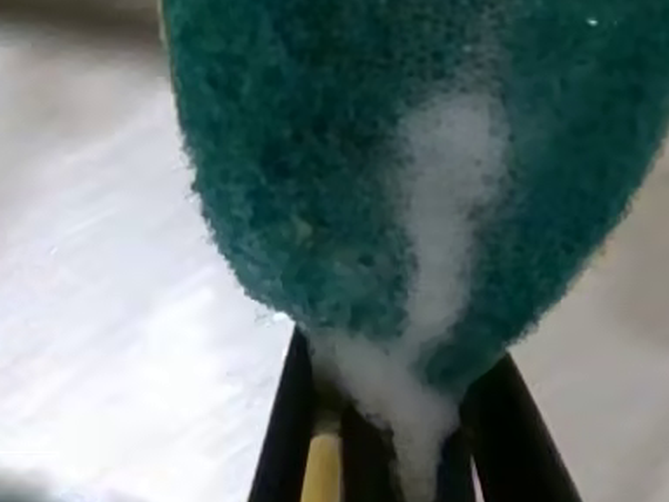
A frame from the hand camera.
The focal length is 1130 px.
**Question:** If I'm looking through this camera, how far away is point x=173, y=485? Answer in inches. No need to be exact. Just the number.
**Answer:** 10

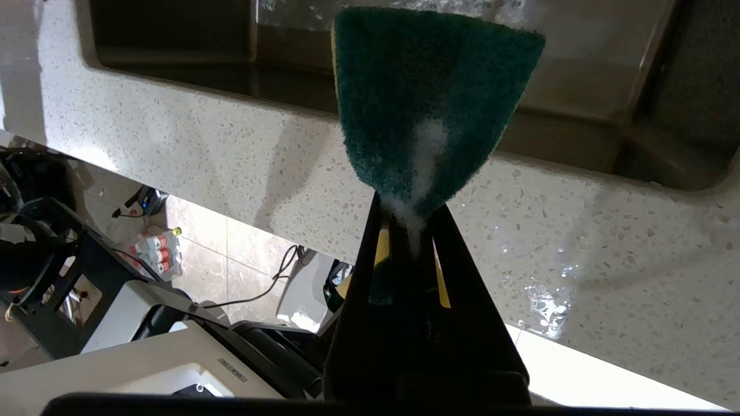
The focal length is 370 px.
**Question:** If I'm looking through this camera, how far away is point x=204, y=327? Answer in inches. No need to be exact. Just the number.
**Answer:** 18

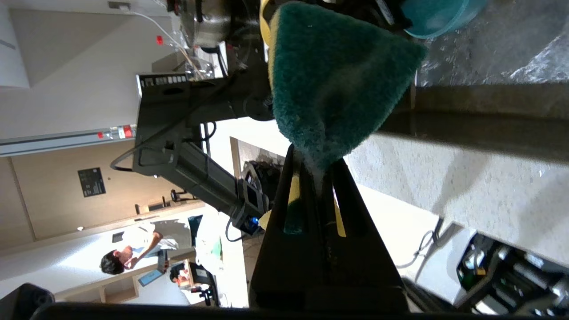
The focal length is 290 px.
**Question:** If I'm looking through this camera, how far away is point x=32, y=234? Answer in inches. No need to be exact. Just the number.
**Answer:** 92

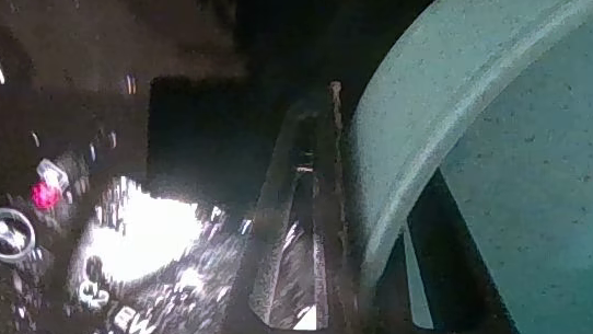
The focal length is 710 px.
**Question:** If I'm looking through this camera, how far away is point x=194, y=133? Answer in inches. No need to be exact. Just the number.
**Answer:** 6

